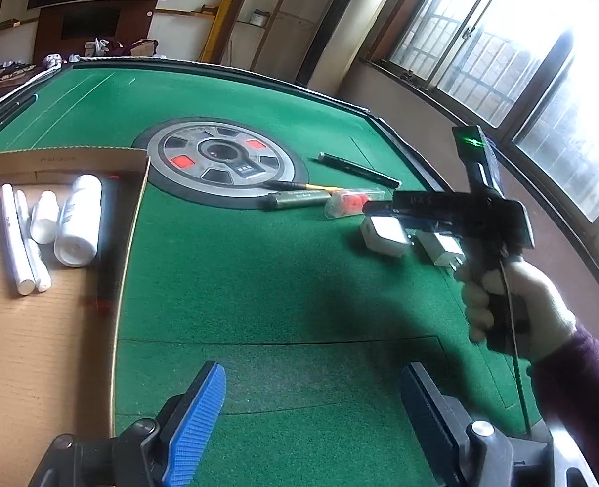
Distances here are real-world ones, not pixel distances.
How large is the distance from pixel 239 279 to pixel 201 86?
50.4cm

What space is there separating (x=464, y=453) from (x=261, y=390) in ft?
0.469

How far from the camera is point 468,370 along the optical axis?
9.93 inches

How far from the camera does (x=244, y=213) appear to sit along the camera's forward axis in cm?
29.7

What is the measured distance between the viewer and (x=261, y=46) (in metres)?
1.962

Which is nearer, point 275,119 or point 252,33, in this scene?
point 275,119

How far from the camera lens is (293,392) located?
0.597 ft

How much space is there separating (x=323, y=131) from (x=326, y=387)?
497mm

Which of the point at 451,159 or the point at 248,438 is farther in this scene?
the point at 451,159

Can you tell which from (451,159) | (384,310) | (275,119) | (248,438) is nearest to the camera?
(248,438)

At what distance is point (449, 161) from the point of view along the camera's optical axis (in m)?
1.299

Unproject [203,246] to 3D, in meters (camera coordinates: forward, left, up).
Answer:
(0.247, 0.080, -0.001)

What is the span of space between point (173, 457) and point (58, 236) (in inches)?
6.97

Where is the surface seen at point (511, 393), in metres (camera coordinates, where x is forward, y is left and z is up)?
(0.249, -0.240, -0.161)

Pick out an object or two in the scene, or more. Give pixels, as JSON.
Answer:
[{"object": "box", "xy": [21, 339]}]

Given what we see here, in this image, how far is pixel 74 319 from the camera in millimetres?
153

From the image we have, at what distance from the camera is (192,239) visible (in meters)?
0.248

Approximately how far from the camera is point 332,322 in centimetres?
23.8
